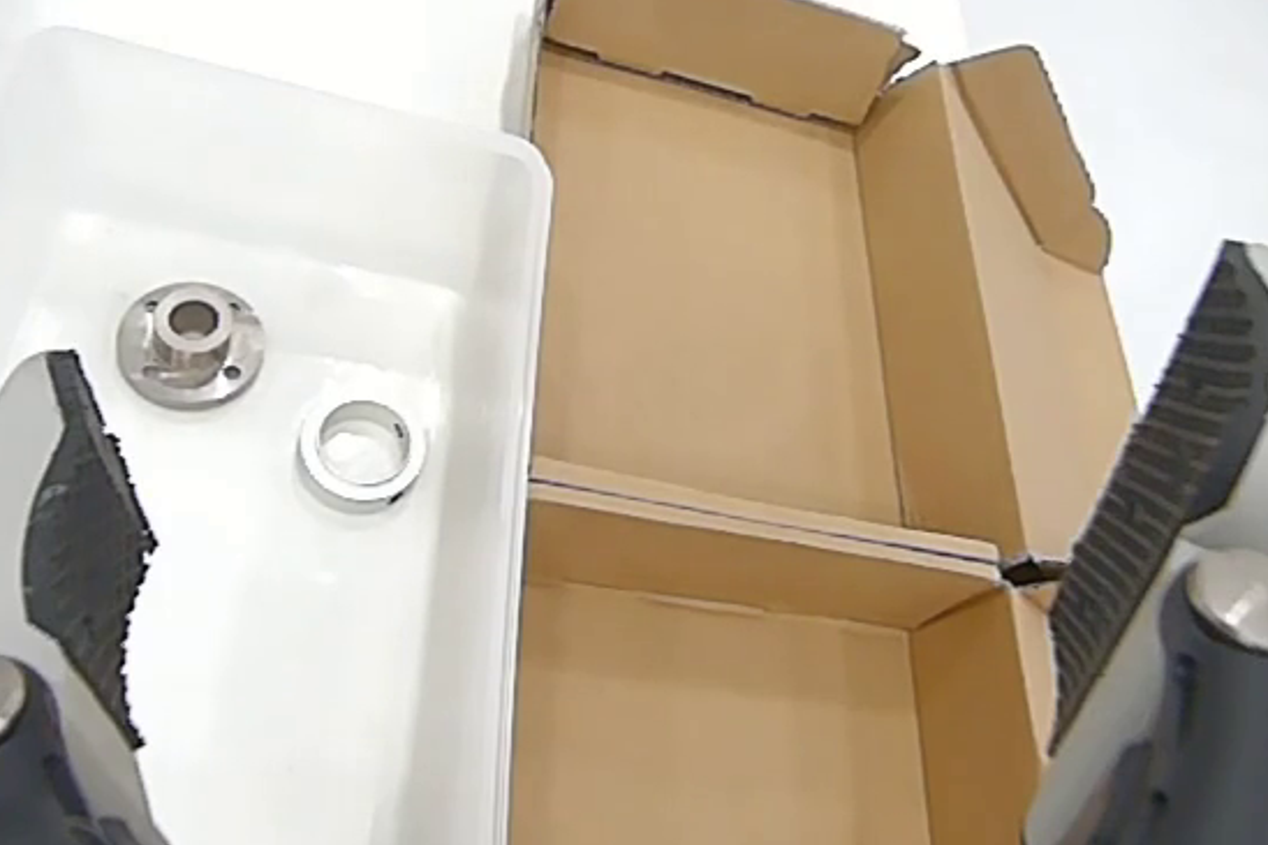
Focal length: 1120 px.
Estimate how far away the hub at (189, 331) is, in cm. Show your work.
Physical span ~ 5.0 cm
Endpoints: (189, 283), (189, 410)
Apparent span = 410 - 283 = 127 px
Distance = focal length * physical span / apparent span = 1120 * 5.0 / 127 = 44.1 cm
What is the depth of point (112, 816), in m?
0.08
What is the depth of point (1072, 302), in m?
0.76
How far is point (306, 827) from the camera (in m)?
0.38
